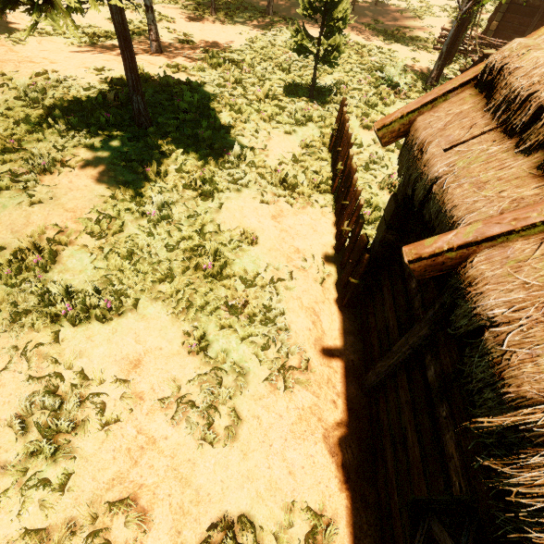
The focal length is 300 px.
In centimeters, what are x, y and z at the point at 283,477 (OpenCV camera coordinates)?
(15, 271, 381)

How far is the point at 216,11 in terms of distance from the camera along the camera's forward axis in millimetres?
17636

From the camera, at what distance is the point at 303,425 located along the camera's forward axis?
426 centimetres

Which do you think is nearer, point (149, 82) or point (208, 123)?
point (208, 123)

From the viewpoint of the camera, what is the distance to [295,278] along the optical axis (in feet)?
19.2

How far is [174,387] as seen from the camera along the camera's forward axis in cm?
416

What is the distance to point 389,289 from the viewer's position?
15.1 ft

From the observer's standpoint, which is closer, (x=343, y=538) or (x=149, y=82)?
(x=343, y=538)

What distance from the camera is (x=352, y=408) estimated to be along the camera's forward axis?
15.6 feet

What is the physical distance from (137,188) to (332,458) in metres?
6.11

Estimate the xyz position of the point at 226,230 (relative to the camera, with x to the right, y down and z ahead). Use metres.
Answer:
(-0.97, -0.86, 6.23)

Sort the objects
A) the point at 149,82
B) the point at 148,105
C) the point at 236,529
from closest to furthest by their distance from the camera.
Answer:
the point at 236,529
the point at 148,105
the point at 149,82

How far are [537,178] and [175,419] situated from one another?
14.8 ft

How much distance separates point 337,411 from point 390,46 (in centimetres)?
1876

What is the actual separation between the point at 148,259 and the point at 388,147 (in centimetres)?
751

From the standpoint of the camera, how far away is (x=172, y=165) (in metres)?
6.89

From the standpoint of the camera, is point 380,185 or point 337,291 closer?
point 337,291

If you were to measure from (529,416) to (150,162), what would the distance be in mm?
7433

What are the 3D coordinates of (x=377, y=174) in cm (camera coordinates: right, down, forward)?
(288, -265, 824)

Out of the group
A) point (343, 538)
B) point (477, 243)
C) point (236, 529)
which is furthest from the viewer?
point (343, 538)

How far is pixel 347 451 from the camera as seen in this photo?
424cm

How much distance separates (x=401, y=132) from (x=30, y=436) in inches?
229

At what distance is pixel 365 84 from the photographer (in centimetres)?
1144
